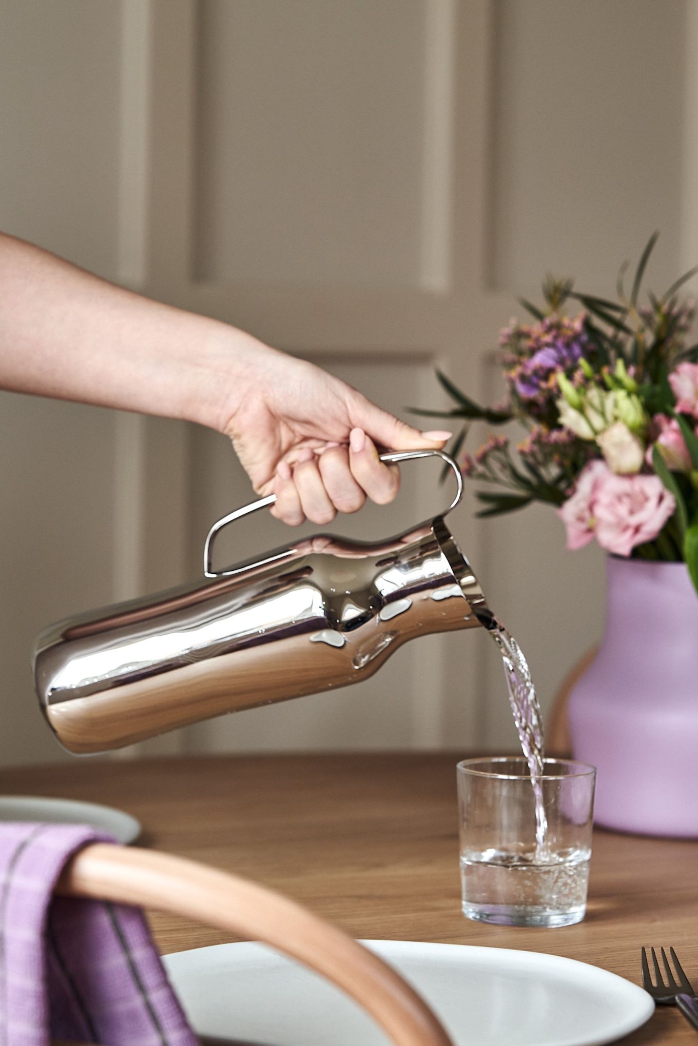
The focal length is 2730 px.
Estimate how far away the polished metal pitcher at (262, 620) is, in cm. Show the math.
Edges: (43, 712), (469, 565)
Physical size ≈ 26.2 cm
Size in pixels = sqrt((469 - 43)^2 + (712 - 565)^2) = 451 px
Distance from the camera = focal length * physical size / size in pixels = 2730 * 26.2 / 451 = 158.6 cm
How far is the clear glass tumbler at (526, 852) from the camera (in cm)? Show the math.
Edges: (522, 757), (522, 926)
Physical size ≈ 10.0 cm
Size in pixels = 926 - 757 = 169 px
Distance from the camera = focal length * physical size / size in pixels = 2730 * 10.0 / 169 = 161.5 cm
